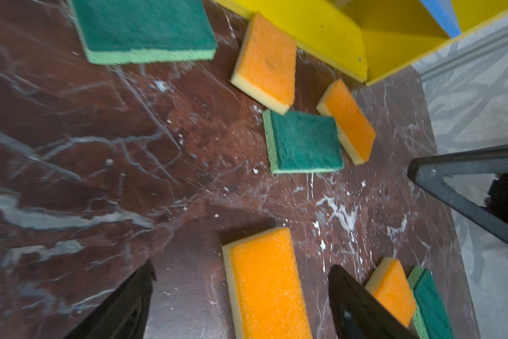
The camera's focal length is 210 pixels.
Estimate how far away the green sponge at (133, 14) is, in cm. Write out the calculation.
Actual size ~ 11.8 cm
Edges: (73, 16), (205, 12)
Size in the image = sqrt((205 - 73)**2 + (16 - 12)**2) = 132 px
Distance = focal length * actual size / size in the image = 210 * 11.8 / 132 = 18.8 cm
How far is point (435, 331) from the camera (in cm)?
32.8
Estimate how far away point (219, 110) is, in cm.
22.9
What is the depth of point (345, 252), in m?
0.29
